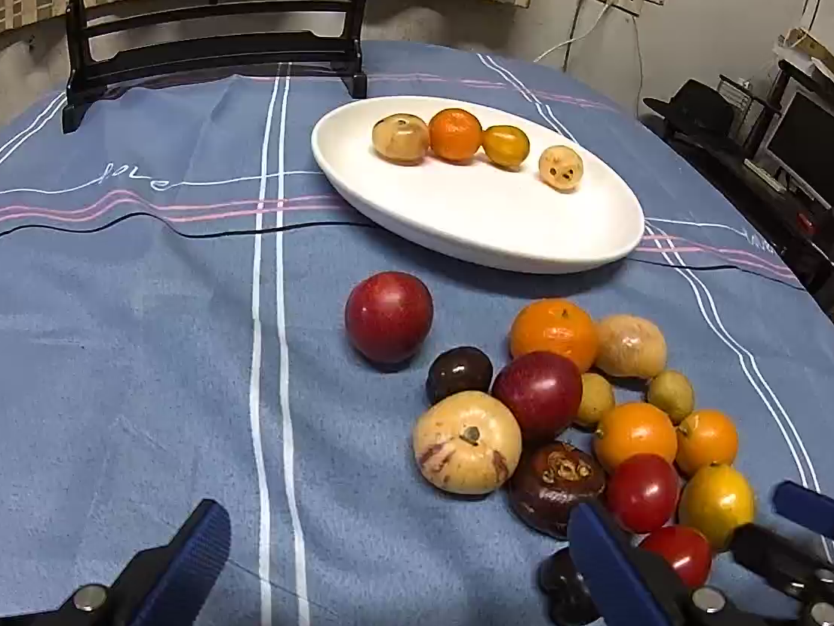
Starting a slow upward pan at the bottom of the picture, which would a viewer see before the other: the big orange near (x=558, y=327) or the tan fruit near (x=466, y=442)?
The tan fruit

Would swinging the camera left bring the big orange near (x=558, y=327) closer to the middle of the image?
No

